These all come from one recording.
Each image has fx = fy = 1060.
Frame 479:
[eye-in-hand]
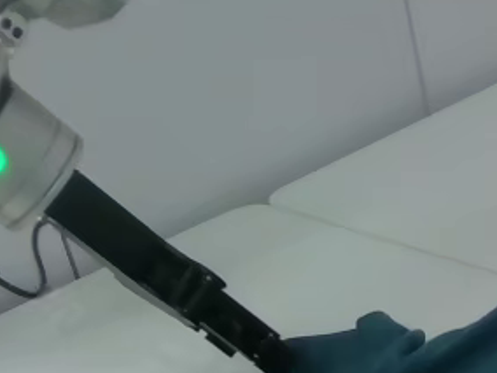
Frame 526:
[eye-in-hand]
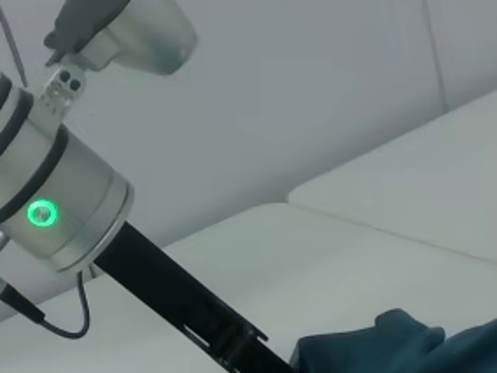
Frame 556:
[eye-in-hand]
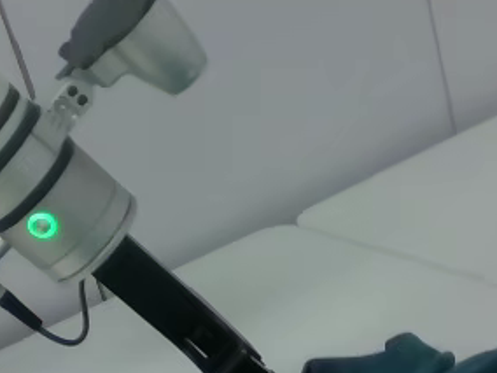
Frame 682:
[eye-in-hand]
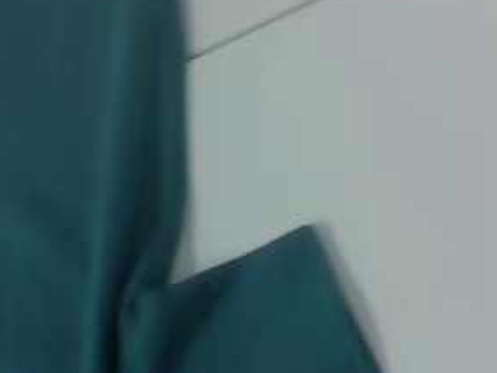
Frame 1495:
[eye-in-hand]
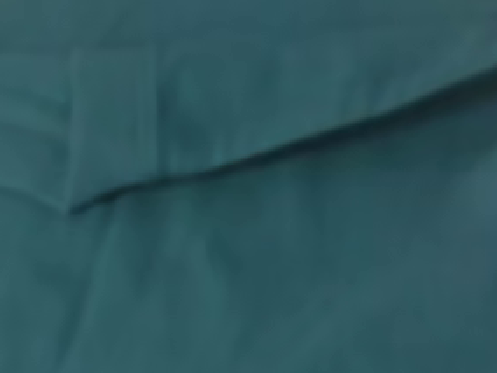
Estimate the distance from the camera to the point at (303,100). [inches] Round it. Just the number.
12
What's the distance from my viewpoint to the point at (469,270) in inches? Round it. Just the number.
10
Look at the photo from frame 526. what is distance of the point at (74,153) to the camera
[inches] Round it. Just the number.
20
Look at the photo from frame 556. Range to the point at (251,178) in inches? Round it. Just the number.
37
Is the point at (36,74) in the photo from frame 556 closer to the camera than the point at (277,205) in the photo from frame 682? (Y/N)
N
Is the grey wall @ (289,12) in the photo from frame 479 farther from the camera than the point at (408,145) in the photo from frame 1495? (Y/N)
Y
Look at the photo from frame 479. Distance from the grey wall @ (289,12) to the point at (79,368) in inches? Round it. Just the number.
16
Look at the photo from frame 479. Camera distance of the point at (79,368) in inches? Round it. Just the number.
28
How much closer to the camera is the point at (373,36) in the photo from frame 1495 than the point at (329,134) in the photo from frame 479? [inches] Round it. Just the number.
27
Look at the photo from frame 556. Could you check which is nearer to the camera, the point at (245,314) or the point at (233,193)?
point at (245,314)
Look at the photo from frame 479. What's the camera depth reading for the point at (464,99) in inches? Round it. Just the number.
42
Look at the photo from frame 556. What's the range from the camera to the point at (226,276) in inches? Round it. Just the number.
34
